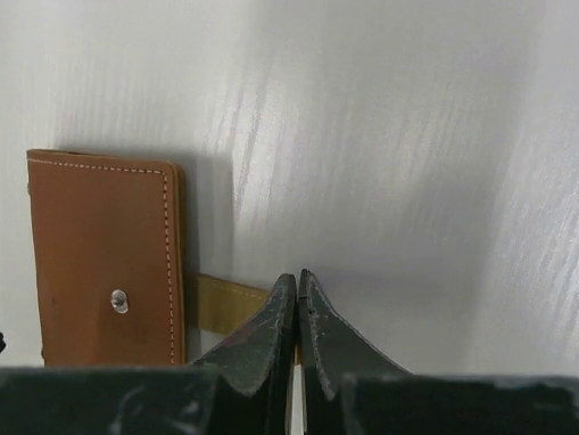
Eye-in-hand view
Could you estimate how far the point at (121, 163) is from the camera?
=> The camera is 6.0 in from the point at (121, 163).
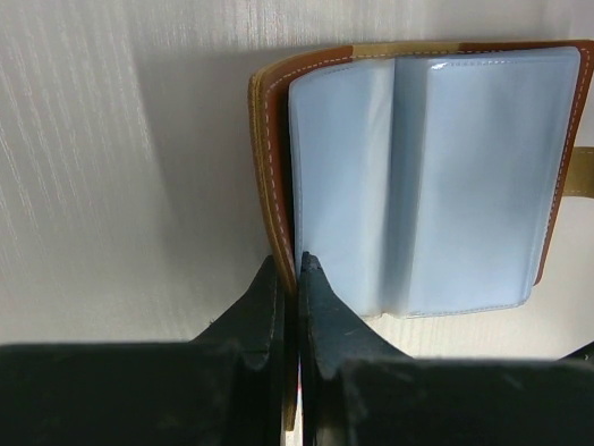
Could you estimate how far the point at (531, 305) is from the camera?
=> The camera is 9.6 in from the point at (531, 305).
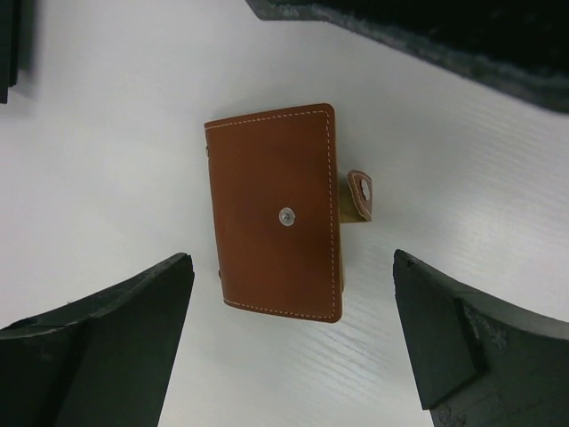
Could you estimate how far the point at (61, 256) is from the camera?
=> The camera is 10.0 in from the point at (61, 256).
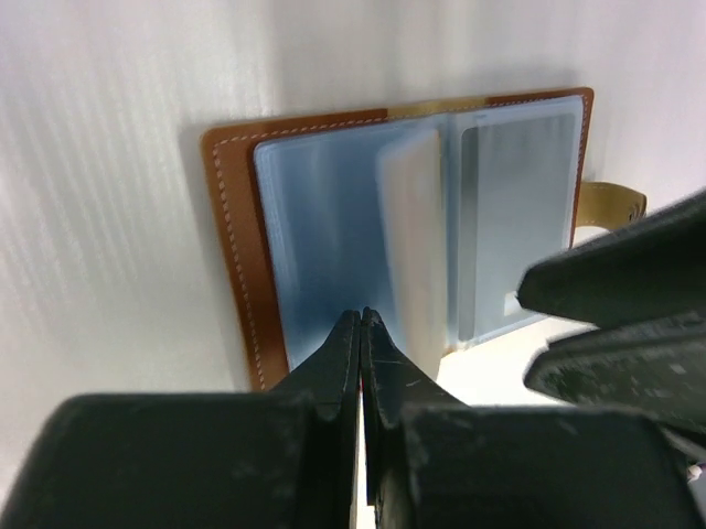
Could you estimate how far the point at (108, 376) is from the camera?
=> The camera is 4.8 in from the point at (108, 376).
